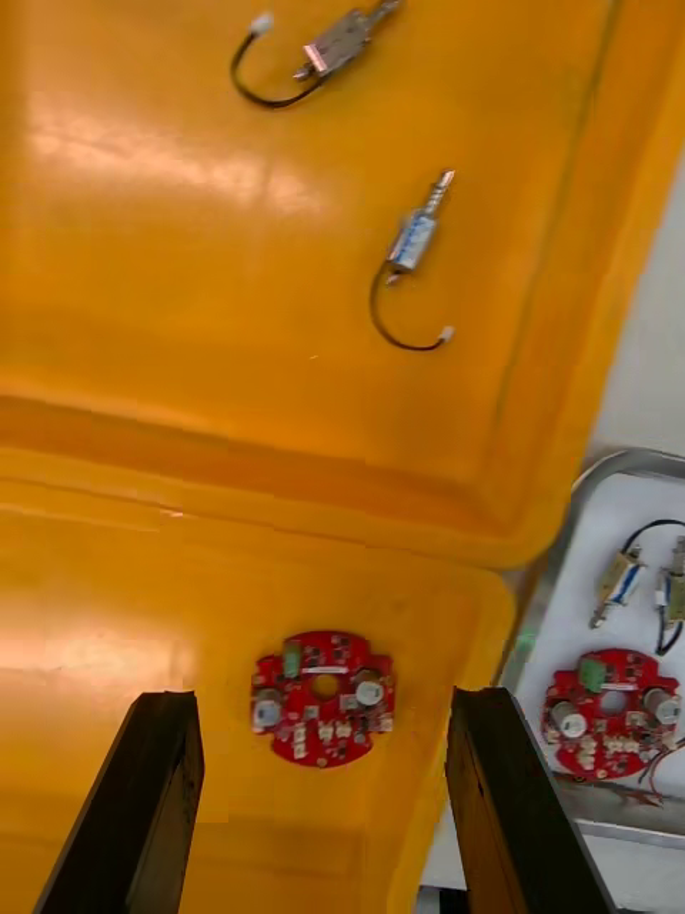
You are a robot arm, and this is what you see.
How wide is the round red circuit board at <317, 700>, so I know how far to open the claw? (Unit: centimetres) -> Maybe 9.0 cm.
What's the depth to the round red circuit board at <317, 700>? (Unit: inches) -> That's 13.9 in.
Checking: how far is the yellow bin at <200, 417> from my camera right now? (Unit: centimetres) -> 31.3 cm, roughly.
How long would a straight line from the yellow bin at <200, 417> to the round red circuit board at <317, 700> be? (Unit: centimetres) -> roughly 19.3 cm
